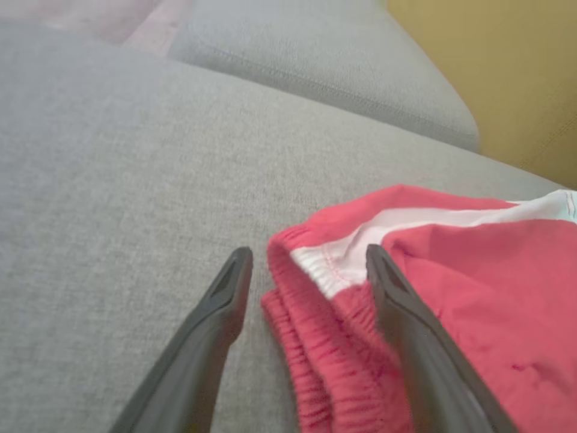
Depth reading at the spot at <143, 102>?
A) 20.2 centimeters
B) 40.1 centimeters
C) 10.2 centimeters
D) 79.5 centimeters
A) 20.2 centimeters

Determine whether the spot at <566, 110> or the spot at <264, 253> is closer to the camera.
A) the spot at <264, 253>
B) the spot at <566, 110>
A) the spot at <264, 253>

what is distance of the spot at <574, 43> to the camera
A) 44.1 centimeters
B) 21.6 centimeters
A) 44.1 centimeters

